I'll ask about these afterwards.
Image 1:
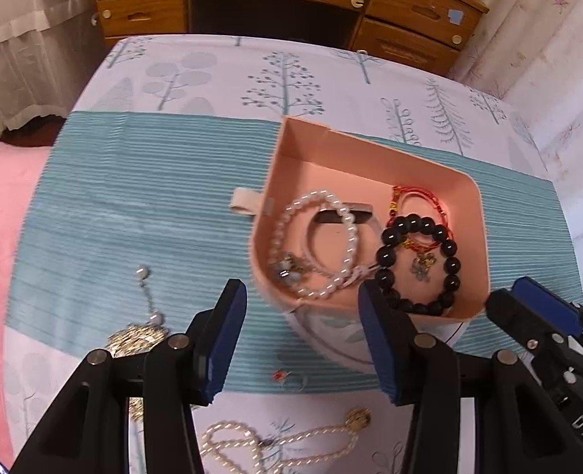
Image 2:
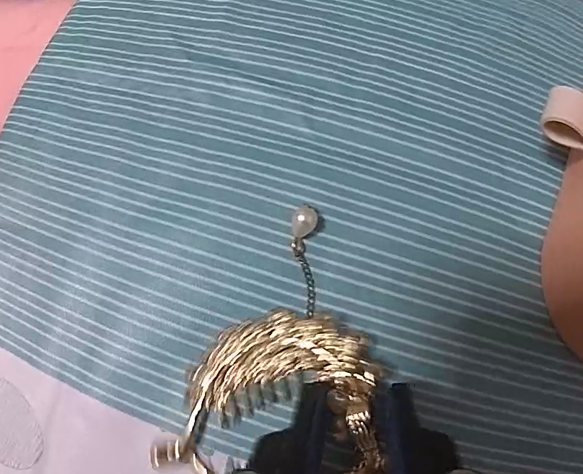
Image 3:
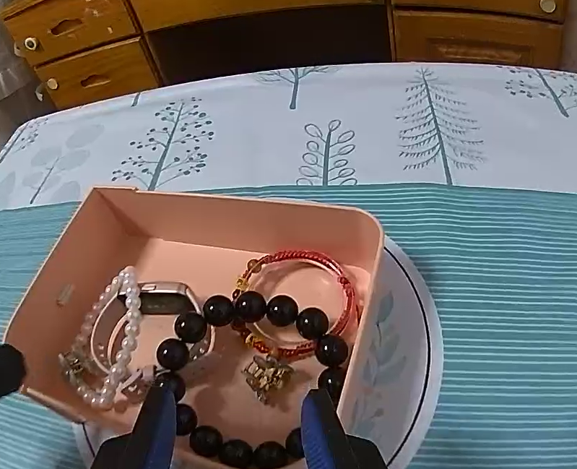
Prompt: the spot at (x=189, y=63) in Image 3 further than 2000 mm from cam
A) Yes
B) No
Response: B

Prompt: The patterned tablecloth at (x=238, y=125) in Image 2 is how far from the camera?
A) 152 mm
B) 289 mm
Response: A

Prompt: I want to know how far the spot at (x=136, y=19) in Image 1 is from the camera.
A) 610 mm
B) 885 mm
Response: A

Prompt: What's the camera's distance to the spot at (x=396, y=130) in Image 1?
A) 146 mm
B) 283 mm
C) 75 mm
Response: B

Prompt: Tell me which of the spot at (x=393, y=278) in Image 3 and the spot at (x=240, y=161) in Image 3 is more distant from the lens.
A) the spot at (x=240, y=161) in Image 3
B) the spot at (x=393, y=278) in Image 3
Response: A

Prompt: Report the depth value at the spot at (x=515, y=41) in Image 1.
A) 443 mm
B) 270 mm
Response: A

